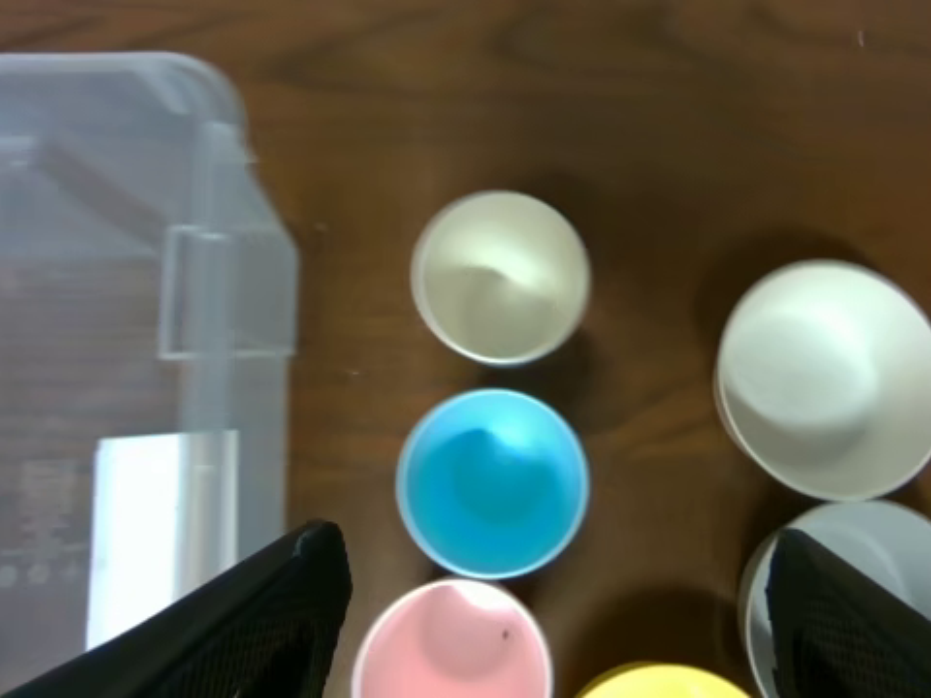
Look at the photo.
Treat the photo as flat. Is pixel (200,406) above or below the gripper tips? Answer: above
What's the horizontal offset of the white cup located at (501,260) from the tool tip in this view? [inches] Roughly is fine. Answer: left: 1in
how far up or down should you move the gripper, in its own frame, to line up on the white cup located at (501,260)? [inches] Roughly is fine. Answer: down: 1in
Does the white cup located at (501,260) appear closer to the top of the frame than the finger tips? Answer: yes
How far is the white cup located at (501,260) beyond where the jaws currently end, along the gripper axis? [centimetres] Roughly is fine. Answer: 25cm
